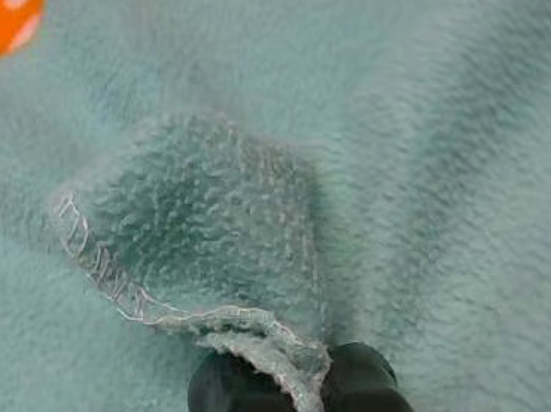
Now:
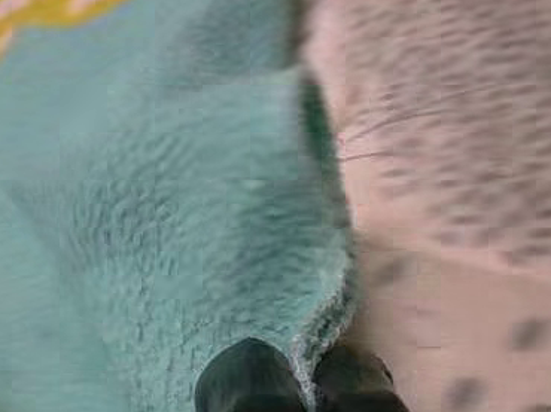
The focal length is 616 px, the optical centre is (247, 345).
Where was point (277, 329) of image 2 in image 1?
moved
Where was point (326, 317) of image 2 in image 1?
moved
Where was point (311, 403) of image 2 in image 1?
on the gripper
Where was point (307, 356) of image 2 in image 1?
moved
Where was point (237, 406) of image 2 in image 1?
on the gripper
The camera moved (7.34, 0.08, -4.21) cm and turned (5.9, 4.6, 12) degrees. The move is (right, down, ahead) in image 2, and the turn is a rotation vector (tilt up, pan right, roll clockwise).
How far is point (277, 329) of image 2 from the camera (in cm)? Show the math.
In image 1: it moved, so can't triangulate
Depth: about 9.8 cm
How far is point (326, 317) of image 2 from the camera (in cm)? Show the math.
In image 1: it moved, so can't triangulate
Depth: about 10.0 cm
